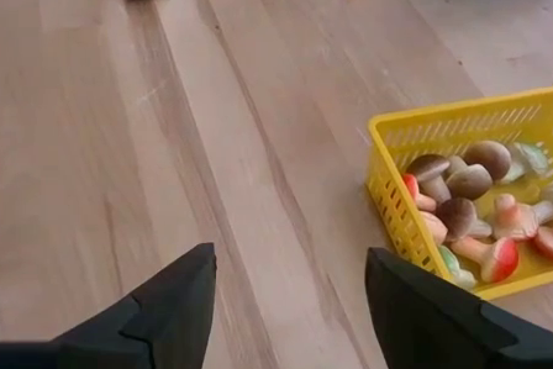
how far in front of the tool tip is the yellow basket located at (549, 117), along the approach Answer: 175mm forward.
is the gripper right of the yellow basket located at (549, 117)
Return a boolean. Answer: False
